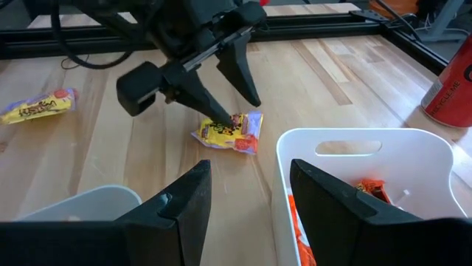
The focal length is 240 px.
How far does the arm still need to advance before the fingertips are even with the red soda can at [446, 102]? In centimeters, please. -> 19.8
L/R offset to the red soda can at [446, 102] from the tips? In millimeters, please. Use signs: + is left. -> -255
